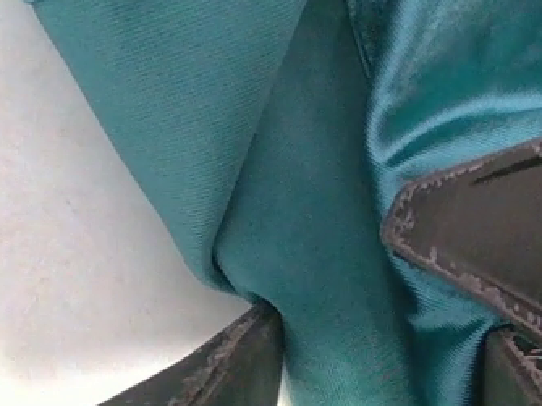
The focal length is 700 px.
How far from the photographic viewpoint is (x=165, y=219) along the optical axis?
0.136 m

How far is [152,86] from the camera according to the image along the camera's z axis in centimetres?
12.7

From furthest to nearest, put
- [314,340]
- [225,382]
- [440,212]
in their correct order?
1. [314,340]
2. [440,212]
3. [225,382]

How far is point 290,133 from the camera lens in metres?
0.137

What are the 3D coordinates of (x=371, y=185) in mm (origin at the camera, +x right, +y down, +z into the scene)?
(21, -4, 142)

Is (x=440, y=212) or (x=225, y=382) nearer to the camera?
(x=225, y=382)

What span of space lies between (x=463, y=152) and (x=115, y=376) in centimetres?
8.2

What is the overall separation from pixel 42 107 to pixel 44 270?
30mm

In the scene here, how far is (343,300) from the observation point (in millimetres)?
142

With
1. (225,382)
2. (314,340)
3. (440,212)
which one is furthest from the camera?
(314,340)

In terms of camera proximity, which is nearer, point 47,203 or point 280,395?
point 47,203

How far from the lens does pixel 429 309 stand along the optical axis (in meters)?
0.139

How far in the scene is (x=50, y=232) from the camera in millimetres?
134

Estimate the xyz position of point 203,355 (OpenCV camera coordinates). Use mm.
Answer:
(-10, 24, 112)

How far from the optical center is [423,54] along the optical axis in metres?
0.134

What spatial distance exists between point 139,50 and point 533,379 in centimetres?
8.4

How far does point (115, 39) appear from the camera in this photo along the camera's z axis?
124 millimetres

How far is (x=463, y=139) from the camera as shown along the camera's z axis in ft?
0.448

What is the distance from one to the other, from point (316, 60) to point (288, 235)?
0.035 meters

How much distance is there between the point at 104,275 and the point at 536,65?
0.096 meters

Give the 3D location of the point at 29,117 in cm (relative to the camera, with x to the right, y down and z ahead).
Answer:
(-4.2, -1.5, 13.0)

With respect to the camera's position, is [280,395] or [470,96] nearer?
[470,96]
